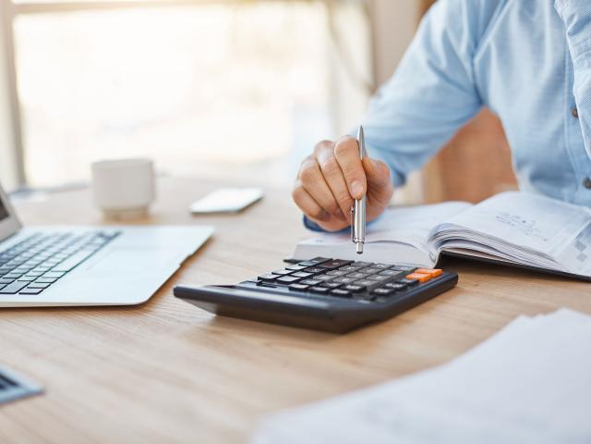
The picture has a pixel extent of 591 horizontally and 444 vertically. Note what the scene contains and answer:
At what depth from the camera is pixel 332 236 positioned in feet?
3.35

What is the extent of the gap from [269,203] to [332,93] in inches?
74.2

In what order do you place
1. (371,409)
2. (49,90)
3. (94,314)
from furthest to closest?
(49,90), (94,314), (371,409)

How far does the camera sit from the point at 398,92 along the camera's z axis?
1.40 meters

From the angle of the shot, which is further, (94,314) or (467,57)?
(467,57)

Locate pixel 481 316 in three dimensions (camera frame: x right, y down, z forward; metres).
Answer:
(0.17, 0.09, 0.71)

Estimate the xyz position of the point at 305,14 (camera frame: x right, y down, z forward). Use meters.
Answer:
(0.04, -0.84, 3.09)

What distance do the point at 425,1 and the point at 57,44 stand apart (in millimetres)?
1420

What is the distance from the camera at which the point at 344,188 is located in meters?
0.96

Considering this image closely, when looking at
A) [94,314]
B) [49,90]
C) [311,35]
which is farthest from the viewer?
[311,35]

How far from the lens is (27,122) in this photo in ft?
8.50

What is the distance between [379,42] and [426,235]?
7.98ft

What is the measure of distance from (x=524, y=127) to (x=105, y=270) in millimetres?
671

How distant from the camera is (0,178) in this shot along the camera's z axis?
2.36 m

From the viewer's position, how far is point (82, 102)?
109 inches

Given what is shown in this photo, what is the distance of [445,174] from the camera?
3109mm

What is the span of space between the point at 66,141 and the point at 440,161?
147 centimetres

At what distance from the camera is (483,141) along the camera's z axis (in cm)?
291

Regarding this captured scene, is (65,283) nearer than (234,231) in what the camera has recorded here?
Yes

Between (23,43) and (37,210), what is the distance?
128 cm

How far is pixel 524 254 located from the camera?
839 mm

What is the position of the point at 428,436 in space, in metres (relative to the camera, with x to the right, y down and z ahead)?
(0.08, 0.12, 0.44)
